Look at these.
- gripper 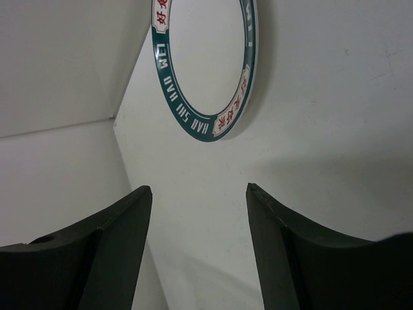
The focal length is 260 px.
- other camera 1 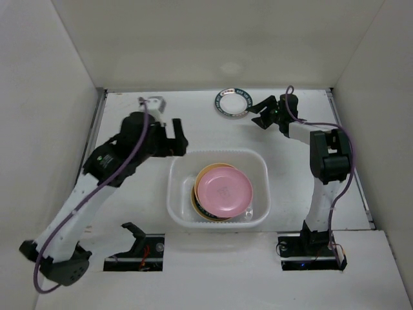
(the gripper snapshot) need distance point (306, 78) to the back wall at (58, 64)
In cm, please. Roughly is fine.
39
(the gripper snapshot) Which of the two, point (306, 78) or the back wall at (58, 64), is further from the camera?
back wall at (58, 64)
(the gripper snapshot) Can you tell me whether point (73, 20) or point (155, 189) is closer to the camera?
point (73, 20)
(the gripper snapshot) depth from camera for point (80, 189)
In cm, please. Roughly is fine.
79
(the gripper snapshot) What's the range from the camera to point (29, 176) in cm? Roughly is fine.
73
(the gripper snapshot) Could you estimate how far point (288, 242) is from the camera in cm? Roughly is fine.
7
